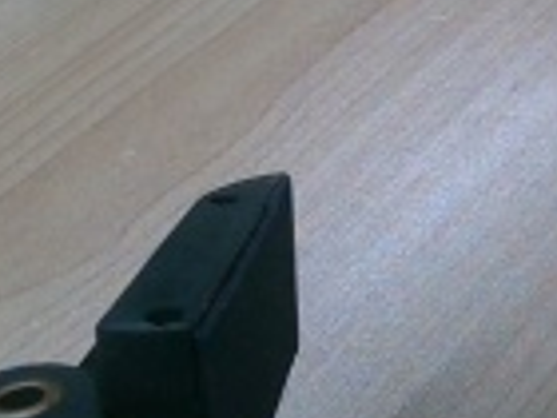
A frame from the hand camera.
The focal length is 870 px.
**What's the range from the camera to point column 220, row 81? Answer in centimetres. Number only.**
16.2

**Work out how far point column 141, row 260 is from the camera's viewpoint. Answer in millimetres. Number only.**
144

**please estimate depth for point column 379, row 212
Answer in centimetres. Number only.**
14.0

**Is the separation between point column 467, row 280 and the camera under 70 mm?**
No.

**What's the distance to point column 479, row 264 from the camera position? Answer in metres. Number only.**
0.131

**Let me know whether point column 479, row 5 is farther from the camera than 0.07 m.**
Yes.

